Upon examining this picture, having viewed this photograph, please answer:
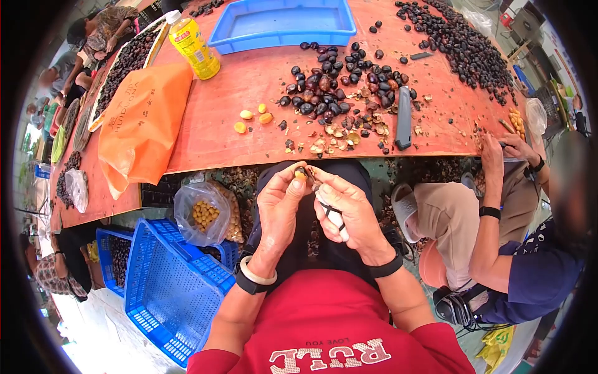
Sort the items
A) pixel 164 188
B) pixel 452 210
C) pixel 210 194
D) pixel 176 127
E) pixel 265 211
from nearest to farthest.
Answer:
pixel 265 211 → pixel 452 210 → pixel 176 127 → pixel 210 194 → pixel 164 188

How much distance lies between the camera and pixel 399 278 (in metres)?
0.259

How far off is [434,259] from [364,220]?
64.6 cm

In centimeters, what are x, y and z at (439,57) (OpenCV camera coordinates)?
(42.4, -39.7, 38.4)

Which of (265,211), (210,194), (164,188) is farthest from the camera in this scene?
(164,188)

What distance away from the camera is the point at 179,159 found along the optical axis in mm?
357

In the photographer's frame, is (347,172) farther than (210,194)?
No

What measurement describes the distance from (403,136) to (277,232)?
0.295 metres

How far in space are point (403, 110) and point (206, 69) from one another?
0.455 metres

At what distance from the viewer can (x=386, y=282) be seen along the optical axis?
10.57 inches

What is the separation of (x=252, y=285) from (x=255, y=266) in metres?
0.033

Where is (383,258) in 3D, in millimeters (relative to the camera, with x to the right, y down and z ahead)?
(119, 111, 255)

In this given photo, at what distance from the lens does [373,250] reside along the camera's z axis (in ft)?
0.841

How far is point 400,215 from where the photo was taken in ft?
2.254

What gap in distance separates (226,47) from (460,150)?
2.069 feet

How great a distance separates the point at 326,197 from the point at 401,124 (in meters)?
0.233

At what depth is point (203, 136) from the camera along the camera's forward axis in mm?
362

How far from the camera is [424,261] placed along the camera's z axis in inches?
26.71

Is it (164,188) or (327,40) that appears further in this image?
(164,188)

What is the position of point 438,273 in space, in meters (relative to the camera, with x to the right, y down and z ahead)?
(0.548, 0.363, 0.575)

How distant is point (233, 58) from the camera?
0.391m

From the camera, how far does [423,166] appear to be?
72.2 cm

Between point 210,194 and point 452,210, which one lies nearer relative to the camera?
point 452,210
